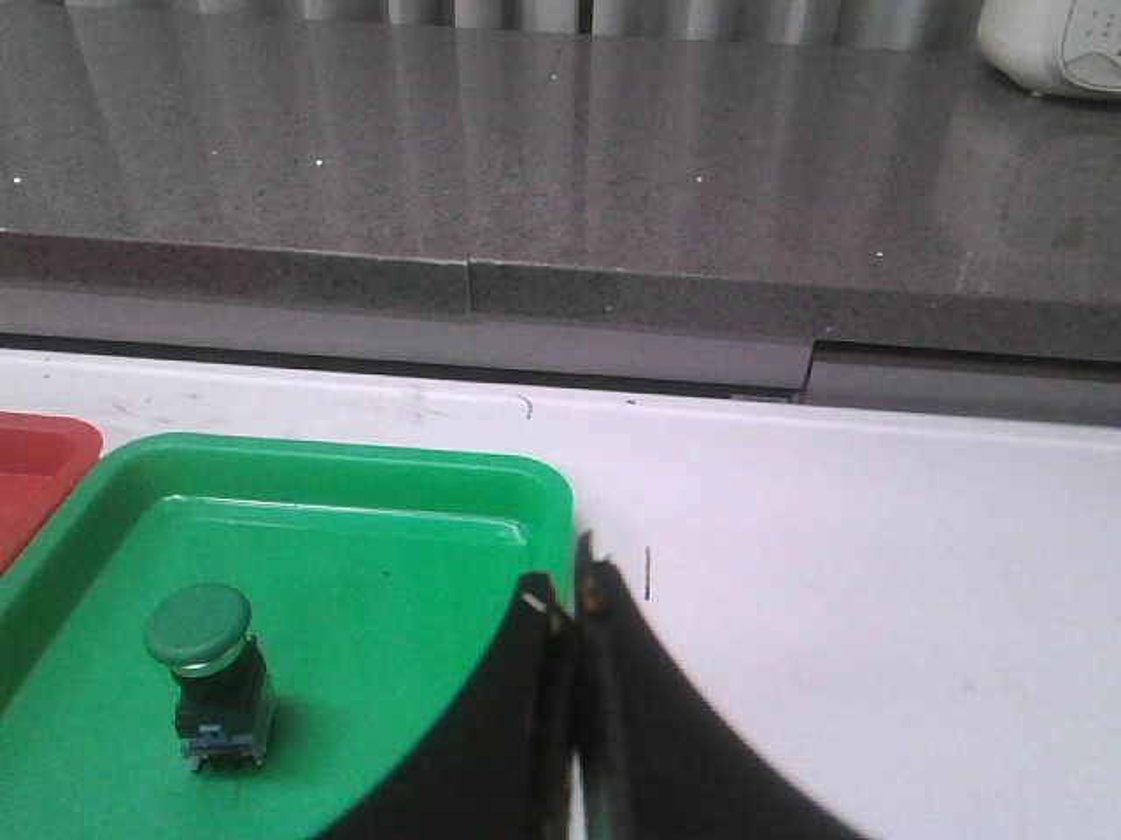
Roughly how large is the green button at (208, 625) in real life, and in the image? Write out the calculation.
Physical span ≈ 3.6 cm
Edges: (146, 625), (247, 625)
Span in the image = 247 - 146 = 101 px
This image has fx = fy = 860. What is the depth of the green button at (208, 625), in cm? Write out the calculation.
Distance from the camera = focal length * physical span / span in the image = 860 * 3.6 / 101 = 30.7 cm
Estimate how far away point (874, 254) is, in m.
0.567
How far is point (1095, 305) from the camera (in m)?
0.517
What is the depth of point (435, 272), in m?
0.549
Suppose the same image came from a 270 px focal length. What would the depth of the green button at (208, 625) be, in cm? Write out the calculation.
Distance from the camera = focal length * physical span / span in the image = 270 * 3.6 / 101 = 9.6 cm
